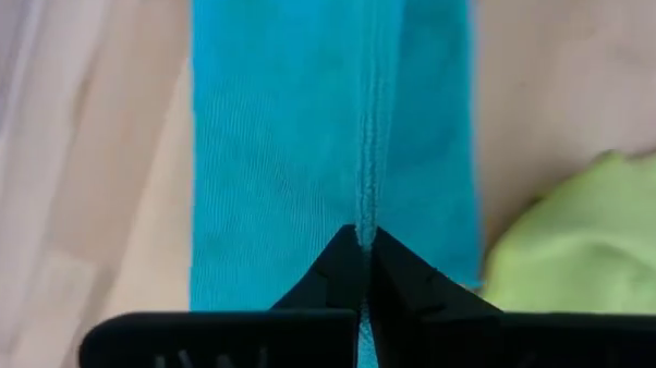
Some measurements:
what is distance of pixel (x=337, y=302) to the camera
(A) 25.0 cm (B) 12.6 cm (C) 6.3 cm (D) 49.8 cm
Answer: (C)
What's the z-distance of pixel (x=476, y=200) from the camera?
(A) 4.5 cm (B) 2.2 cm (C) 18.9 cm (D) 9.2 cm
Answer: (C)
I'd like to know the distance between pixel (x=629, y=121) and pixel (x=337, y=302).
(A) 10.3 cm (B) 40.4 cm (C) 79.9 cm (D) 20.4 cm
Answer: (D)
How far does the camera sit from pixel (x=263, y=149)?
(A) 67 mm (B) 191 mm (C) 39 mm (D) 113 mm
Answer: (B)
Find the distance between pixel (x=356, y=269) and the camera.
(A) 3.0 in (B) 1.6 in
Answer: (A)
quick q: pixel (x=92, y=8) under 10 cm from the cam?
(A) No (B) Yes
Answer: (A)
